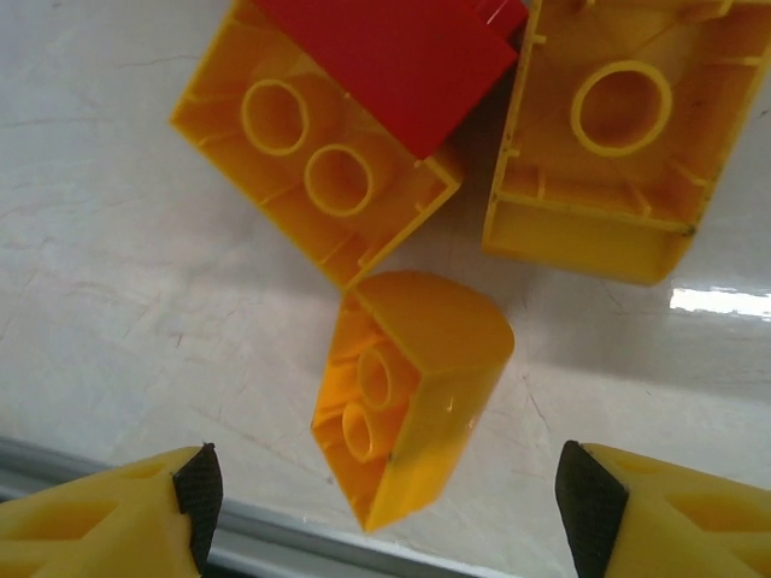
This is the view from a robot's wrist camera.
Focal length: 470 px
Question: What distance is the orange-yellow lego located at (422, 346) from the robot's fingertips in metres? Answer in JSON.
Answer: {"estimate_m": 0.027}

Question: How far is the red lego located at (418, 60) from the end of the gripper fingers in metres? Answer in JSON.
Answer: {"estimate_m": 0.072}

